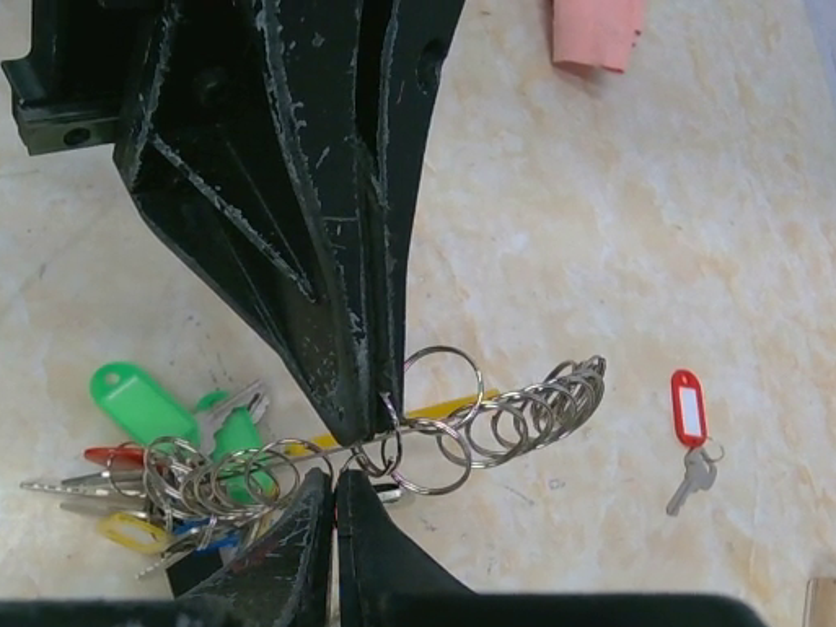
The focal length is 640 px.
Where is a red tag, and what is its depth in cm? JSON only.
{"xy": [688, 398], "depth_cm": 38.6}
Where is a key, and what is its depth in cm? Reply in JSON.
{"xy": [699, 479], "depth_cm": 37.7}
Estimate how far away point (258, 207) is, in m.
0.134
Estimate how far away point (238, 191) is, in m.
0.134
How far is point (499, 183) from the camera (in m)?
0.364
